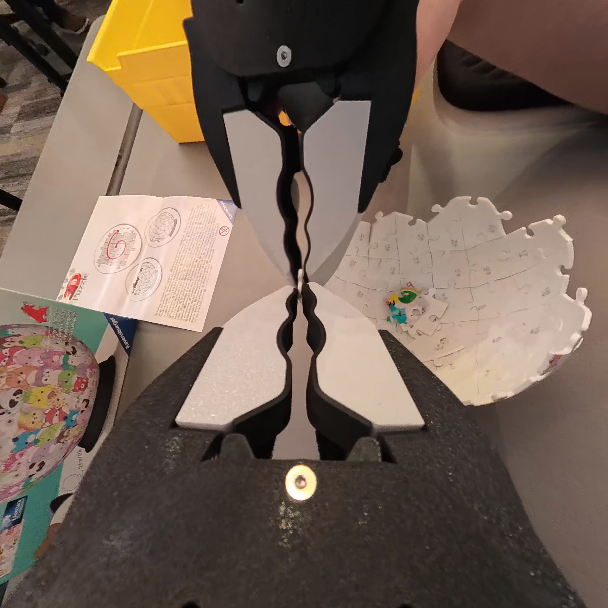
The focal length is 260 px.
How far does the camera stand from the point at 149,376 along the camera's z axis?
25.2 centimetres

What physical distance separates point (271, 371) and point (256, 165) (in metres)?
0.095

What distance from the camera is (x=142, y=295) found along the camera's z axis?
0.275 meters

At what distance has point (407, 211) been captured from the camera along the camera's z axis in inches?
9.24

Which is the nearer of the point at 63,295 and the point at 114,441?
the point at 114,441

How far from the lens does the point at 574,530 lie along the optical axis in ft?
0.514

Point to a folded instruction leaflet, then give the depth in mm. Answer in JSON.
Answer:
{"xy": [148, 256], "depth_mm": 289}

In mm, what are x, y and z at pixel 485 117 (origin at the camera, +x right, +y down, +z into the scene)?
(172, -177, 241)

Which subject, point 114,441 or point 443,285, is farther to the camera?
point 443,285

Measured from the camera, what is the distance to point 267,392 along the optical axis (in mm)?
71

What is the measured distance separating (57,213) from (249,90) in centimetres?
39.8

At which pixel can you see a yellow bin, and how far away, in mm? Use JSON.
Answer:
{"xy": [154, 82], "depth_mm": 245}

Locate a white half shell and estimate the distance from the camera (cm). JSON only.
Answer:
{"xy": [477, 263], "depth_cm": 17.3}

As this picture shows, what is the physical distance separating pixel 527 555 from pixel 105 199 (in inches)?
17.81

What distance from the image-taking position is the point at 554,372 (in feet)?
0.588

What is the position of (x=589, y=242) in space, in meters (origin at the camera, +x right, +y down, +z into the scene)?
(0.218, -0.047, 0.195)

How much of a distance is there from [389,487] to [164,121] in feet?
1.267

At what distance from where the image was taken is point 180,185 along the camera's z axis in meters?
0.308

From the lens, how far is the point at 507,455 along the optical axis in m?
0.173

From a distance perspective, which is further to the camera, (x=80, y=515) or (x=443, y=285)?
(x=443, y=285)
